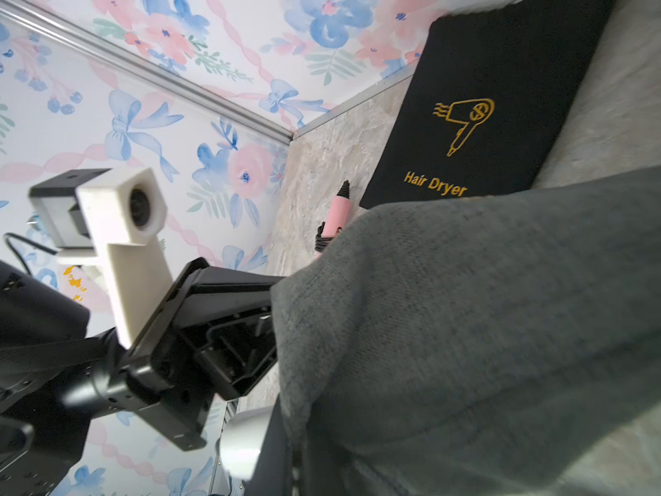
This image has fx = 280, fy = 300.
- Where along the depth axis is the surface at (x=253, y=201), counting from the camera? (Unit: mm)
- It's about 809 millimeters away.
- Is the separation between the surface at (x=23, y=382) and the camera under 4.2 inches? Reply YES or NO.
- NO
